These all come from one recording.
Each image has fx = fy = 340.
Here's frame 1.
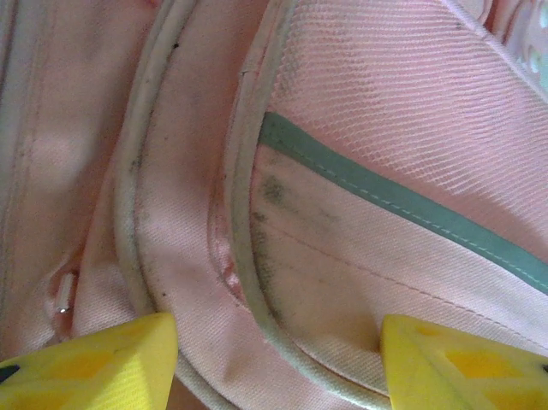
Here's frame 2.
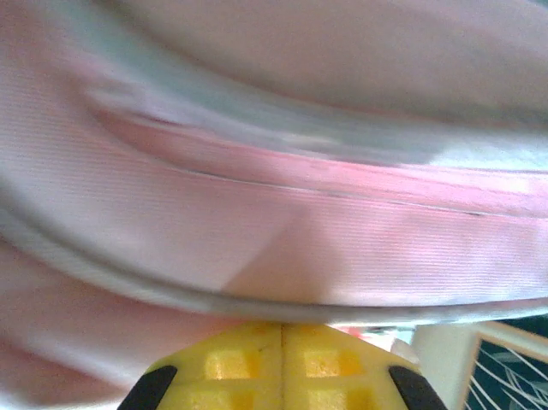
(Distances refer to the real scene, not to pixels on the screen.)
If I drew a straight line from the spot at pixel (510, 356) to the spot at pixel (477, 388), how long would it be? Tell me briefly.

Approximately 8.8 cm.

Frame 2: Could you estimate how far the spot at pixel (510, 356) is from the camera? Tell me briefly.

Roughly 64.2 cm from the viewpoint.

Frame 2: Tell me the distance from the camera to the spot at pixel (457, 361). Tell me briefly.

Close to 68.5 cm.

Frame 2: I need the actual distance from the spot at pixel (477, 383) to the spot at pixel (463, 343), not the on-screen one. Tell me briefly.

About 7.4 cm.

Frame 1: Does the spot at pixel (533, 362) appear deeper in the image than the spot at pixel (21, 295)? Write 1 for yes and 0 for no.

0

